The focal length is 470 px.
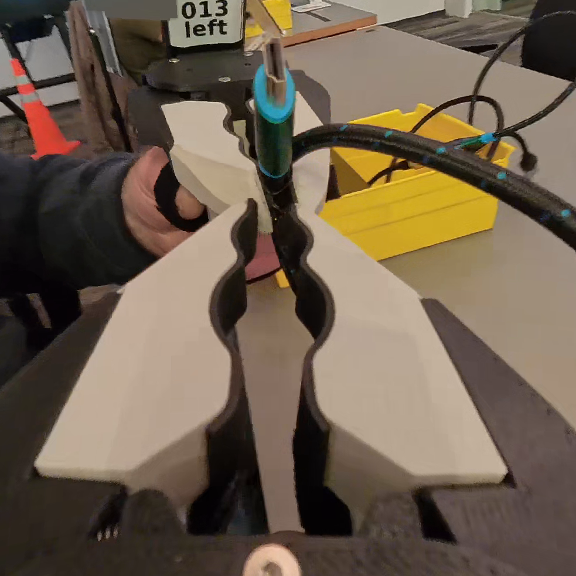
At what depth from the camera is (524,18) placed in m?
4.162

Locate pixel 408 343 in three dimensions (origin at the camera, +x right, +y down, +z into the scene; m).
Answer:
(0.021, 0.009, 0.086)

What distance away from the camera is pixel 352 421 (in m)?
0.073

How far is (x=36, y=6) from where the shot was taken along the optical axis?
3.049 m

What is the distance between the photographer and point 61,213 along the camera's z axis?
0.363 metres

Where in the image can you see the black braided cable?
[559,219]

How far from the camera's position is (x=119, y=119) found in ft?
6.112

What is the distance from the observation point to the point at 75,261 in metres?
0.380

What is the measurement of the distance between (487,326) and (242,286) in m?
0.396

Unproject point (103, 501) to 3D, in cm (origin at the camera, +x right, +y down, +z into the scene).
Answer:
(-2.4, 2.7, 6.2)

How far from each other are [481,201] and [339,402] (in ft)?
1.676

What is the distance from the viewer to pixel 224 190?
161mm

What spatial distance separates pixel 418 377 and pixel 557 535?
2.7cm

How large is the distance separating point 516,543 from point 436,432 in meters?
0.016

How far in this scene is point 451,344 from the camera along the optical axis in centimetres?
8.6
